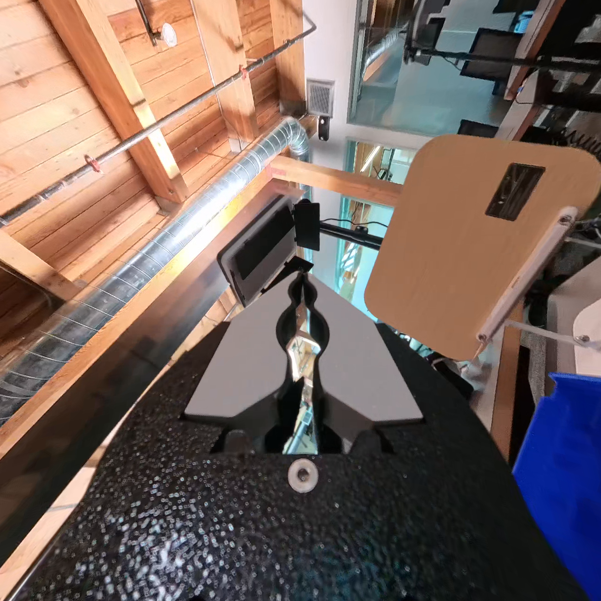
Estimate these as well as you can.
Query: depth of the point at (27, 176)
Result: About 1.70 m.
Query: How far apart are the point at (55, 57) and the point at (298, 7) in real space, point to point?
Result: About 2.60 m.
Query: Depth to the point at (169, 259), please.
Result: About 1.99 m.
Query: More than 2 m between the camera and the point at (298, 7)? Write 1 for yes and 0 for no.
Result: 1
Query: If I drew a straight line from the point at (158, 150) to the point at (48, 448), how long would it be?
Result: About 2.31 m.
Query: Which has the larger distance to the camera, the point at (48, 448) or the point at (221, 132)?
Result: The point at (221, 132).
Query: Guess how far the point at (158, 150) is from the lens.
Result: About 2.03 m.
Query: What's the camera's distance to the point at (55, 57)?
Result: About 1.62 m.
